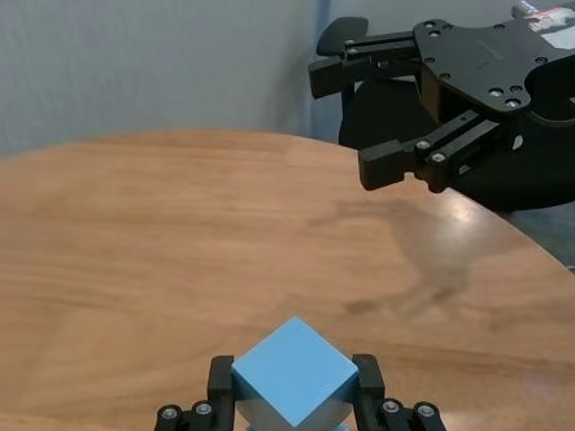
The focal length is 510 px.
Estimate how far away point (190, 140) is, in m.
0.477
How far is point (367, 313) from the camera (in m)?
0.311
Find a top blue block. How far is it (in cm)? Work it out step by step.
Pixel: (292, 371)
Endpoints: (264, 399), (333, 346)
Size in pixels = √((333 - 264)² + (399 - 346)²) = 87 px
Real size ≈ 2.8 cm
Depth = focal length · real size / size in pixels = 510 · 2.8 / 87 = 16.4 cm
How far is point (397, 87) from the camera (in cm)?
129.2
